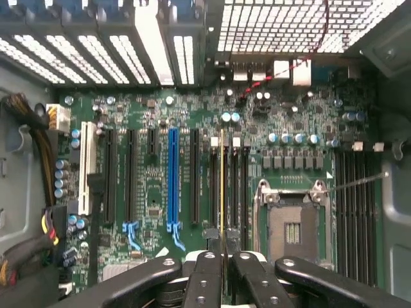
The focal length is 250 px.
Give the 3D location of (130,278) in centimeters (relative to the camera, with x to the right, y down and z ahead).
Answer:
(-2.6, 4.3, 8.8)

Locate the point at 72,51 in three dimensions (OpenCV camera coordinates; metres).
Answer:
(-0.094, -0.075, 0.177)

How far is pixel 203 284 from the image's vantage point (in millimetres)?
85

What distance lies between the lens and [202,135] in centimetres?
25.2

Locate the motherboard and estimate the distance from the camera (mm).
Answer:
[155,193], 247 mm

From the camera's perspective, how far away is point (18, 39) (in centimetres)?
16.1

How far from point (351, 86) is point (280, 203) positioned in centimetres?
14.2

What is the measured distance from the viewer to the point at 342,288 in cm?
8.4

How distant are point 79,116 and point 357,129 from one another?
0.921ft

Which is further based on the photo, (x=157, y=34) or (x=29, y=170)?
(x=29, y=170)

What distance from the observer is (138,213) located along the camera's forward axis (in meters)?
0.246

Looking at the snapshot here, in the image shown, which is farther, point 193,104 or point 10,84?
point 193,104

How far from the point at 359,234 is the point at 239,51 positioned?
209mm

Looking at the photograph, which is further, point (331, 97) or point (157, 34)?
point (331, 97)

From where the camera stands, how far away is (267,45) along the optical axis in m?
0.210

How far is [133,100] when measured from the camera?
25.3cm

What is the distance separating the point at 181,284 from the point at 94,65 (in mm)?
180

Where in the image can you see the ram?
(223, 186)

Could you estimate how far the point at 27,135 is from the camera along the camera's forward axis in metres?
0.206
